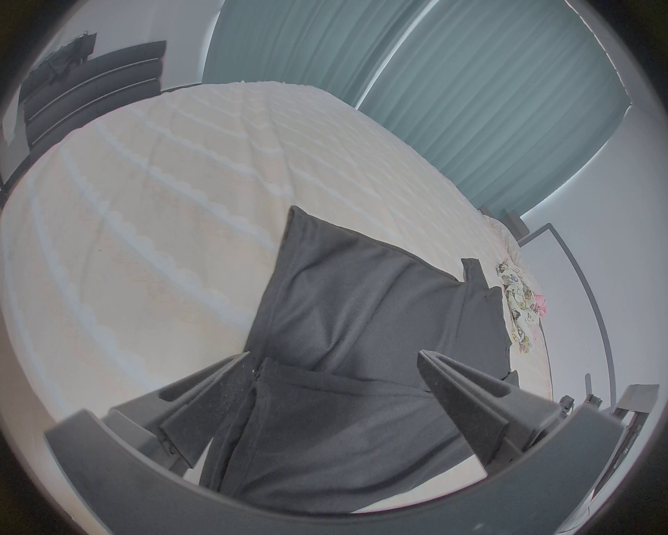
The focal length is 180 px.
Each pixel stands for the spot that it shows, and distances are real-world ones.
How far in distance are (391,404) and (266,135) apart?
1.416 ft

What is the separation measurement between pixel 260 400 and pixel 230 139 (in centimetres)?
34.7

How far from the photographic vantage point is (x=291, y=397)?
0.370 ft

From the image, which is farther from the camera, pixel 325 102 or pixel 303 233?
pixel 325 102

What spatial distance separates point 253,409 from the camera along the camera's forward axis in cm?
9.9

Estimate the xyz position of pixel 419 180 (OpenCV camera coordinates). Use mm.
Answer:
(306, -307, 568)

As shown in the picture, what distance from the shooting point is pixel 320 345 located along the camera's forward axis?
0.14 m

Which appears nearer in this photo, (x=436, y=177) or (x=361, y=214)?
(x=361, y=214)

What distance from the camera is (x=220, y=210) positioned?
16.7cm

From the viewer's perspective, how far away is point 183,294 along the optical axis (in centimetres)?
11.6

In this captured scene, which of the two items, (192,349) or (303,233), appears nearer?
(192,349)

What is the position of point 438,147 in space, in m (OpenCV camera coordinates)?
(0.836, -0.950, 1.143)

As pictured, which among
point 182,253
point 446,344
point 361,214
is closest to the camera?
point 182,253

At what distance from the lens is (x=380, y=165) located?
1.466ft

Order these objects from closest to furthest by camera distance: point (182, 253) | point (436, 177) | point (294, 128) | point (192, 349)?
point (192, 349) → point (182, 253) → point (294, 128) → point (436, 177)

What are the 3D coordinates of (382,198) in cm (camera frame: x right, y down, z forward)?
(10.0, -13.8, 34.5)

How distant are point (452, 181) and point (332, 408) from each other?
1.80 m

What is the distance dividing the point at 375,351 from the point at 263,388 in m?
0.11

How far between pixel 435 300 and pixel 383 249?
0.12m

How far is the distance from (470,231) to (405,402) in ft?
2.39

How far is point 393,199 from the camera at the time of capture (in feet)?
1.22

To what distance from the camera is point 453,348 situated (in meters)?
0.23

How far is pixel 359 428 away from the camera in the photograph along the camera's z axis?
119 millimetres
